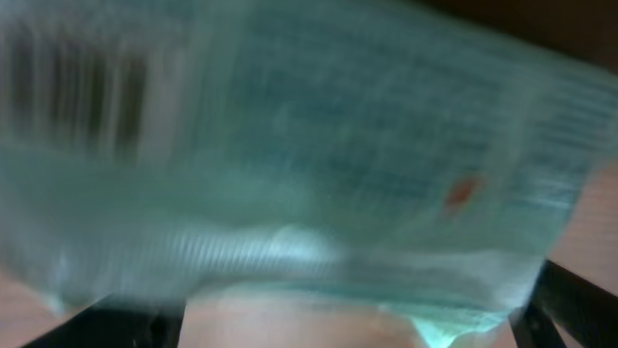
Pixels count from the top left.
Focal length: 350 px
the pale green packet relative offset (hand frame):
right 0 millimetres, then up 50 millimetres, then forward 3 millimetres
